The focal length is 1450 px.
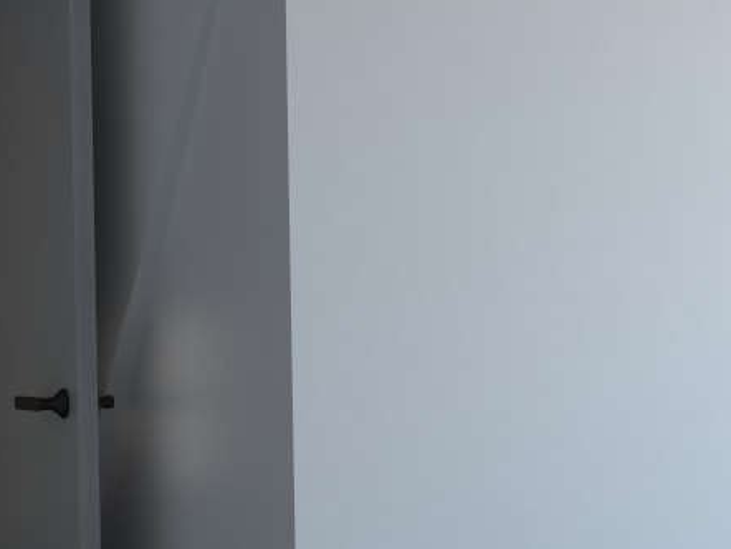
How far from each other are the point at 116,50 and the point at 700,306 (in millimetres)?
1290

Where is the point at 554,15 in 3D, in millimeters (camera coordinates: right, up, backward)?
(351, 476, -2709)

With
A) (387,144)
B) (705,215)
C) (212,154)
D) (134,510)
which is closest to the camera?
(387,144)

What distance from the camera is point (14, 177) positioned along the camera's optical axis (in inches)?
126

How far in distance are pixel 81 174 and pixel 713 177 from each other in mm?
1242

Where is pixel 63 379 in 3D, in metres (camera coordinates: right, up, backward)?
(-0.60, -0.21, -2.91)

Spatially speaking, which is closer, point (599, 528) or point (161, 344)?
point (599, 528)

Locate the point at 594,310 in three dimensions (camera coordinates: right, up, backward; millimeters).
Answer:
(431, -67, -2723)

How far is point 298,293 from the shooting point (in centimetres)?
241

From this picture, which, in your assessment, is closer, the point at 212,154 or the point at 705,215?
the point at 212,154

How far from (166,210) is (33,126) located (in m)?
0.40

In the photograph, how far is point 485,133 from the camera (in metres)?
2.62

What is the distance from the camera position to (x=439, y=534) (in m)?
2.53

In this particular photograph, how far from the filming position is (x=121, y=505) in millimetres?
3142

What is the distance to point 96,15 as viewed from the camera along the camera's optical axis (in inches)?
123

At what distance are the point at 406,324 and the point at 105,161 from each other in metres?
0.89

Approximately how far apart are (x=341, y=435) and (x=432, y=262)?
35 cm

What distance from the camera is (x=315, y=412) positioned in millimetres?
2418

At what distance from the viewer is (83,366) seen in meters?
2.84

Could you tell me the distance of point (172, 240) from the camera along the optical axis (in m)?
2.88

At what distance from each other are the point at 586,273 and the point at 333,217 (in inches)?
21.4

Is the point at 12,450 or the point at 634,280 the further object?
the point at 12,450

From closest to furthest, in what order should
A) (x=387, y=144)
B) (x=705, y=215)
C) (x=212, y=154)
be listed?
(x=387, y=144)
(x=212, y=154)
(x=705, y=215)
